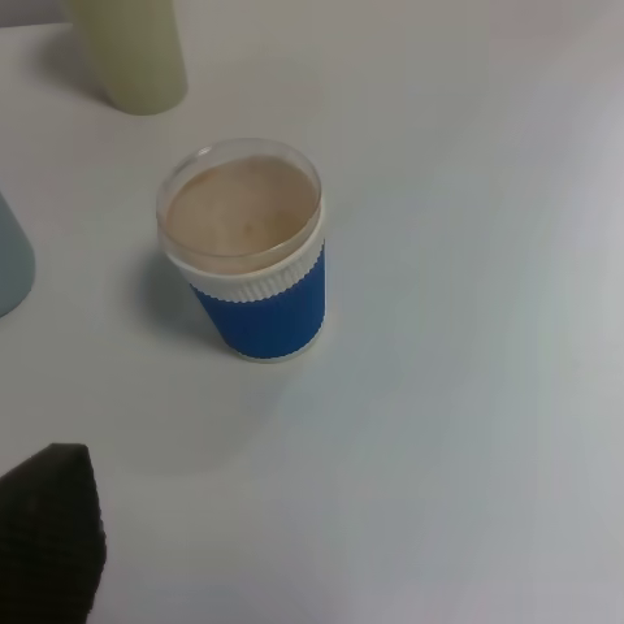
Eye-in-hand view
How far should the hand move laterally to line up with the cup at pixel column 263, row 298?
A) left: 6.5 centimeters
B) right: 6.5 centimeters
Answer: A
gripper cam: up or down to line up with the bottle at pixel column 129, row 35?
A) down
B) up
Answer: B
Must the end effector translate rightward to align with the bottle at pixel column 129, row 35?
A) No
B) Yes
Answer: A
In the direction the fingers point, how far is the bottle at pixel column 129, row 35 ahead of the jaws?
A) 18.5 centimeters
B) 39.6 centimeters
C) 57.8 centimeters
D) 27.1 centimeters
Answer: B
